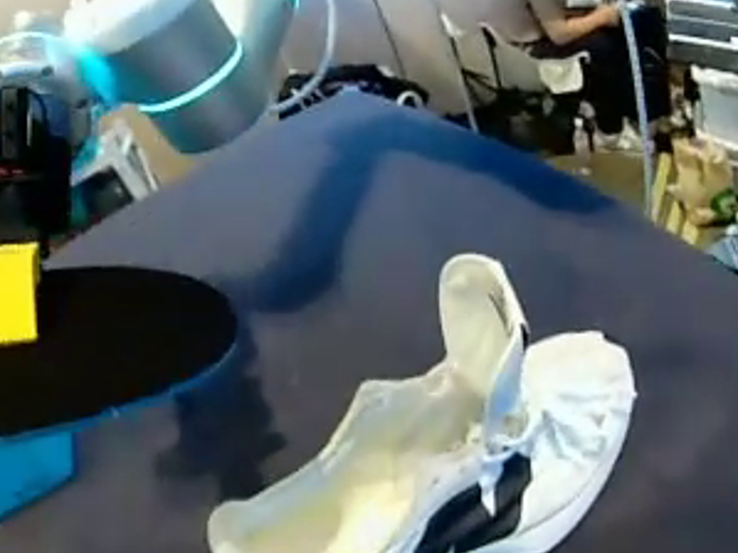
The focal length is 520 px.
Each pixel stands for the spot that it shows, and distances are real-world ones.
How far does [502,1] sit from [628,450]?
2224 millimetres

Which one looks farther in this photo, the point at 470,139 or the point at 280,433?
the point at 470,139

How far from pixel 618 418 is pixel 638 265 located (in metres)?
0.214

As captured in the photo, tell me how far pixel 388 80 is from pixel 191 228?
3.990 ft

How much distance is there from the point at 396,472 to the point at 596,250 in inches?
12.21

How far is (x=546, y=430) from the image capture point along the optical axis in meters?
0.271

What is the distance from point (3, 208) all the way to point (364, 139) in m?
0.694

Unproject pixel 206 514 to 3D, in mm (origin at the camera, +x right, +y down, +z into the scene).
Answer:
(-124, 185, 362)

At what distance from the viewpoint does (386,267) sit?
0.548 m

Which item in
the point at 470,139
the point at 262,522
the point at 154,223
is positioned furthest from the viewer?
the point at 154,223

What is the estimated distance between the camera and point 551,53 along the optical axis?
6.282 feet

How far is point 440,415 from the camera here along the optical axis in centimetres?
29.1

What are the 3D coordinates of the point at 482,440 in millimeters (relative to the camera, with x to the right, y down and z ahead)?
(57, 77, 242)

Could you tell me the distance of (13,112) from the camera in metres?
0.186

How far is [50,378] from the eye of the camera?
146 millimetres

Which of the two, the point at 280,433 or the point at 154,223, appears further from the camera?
the point at 154,223

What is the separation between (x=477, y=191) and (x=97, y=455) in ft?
1.699

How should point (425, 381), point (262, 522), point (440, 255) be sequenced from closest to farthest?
point (262, 522), point (425, 381), point (440, 255)

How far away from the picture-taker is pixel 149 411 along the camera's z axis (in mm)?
476

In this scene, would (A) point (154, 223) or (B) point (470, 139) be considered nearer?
(B) point (470, 139)

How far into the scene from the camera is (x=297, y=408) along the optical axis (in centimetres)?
42.7

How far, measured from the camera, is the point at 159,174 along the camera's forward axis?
2.296 meters

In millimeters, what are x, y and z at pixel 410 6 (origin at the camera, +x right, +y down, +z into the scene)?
(239, -1192, 2084)
